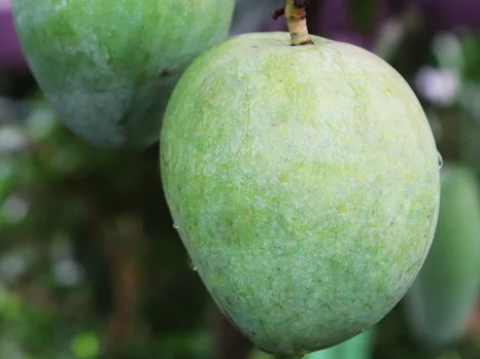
Prompt: How far back from the lens is the green mango at 300,186? Give it in metres. Leave out the unit.
Response: 0.433

Prompt: depth of the spot at pixel 235,216
Give it in metres. Leave out the unit.
Response: 0.440

Prompt: How far back from the lens is the spot at pixel 360,116? Give it in metres. Leave out the unit.
Response: 0.441

Prompt: what is distance of the spot at pixel 249,279 to the camera
Give it in metres. Leave out the unit.
Response: 0.444

Prompt: Give me the depth of the spot at pixel 305,198. Give it in metres. Leave out the unit.
Response: 0.433

Prompt: Work out how far the spot at pixel 249,279 is from the green mango at 300,186. Give it in metres. Leave out the unit.
Response: 0.039

